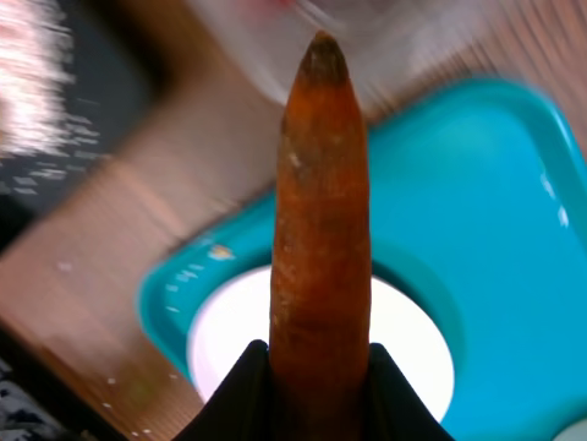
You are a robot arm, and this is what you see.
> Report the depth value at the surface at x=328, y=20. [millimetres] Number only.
212
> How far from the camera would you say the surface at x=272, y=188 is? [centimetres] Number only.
25.7
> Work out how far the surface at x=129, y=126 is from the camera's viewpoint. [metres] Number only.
0.252
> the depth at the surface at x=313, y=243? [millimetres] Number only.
75
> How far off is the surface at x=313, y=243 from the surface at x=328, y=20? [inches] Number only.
7.0
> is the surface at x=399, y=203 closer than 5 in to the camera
No
